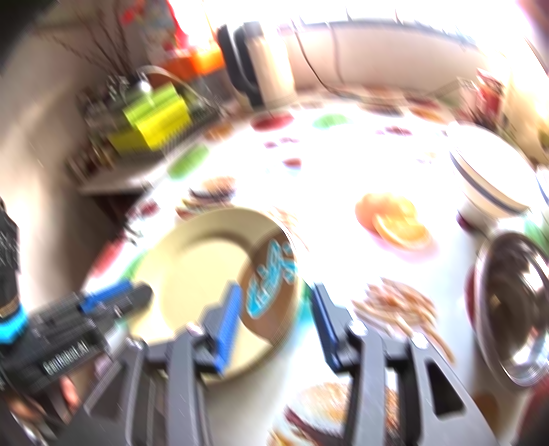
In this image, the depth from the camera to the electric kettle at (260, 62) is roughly 330 millimetres.
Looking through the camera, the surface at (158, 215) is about 271 millimetres away.
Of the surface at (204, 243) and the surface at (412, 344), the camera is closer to the surface at (412, 344).
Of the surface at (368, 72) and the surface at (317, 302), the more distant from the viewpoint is the surface at (368, 72).
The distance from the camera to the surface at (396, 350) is 65 millimetres.
